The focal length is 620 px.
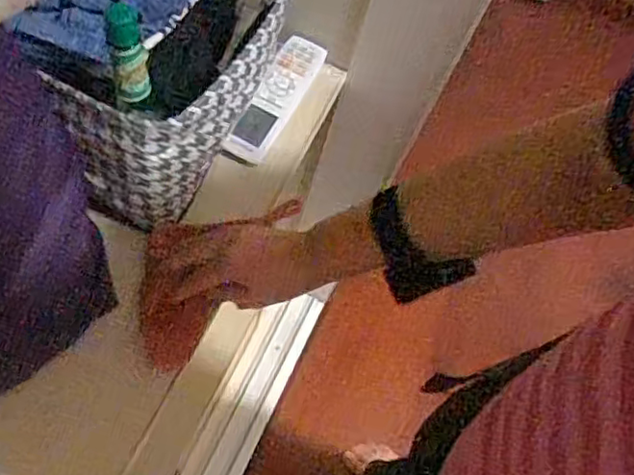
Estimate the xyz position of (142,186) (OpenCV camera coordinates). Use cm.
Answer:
(-15.2, -4.5, 52.9)

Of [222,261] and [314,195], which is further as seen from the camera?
[314,195]

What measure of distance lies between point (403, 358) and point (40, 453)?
876 millimetres

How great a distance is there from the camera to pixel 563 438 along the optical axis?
0.991ft

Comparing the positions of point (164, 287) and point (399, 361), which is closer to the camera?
point (164, 287)

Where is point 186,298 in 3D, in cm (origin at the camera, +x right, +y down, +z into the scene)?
(-11.8, 5.5, 54.7)

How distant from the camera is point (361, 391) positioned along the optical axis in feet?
4.149

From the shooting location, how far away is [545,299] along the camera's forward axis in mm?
1209

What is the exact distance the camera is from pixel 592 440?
11.14 inches

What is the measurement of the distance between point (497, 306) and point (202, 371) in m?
0.574

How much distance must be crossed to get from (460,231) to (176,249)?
0.246m

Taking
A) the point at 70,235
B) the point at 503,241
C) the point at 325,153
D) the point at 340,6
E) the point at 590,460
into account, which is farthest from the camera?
the point at 325,153

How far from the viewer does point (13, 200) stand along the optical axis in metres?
0.477

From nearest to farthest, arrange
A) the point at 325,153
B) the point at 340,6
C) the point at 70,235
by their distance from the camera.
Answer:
the point at 70,235 < the point at 340,6 < the point at 325,153

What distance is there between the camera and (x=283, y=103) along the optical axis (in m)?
0.678

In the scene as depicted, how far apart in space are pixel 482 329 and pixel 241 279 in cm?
81.3

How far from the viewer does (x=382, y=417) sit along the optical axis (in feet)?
4.167

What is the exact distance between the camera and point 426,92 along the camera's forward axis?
738mm

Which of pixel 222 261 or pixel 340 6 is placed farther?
pixel 340 6

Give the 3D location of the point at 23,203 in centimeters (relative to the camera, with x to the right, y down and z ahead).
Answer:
(-24.1, -2.9, 48.4)

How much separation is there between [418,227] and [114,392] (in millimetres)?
298

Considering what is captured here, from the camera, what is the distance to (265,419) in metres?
1.212

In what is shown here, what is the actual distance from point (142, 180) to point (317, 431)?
85.8 centimetres
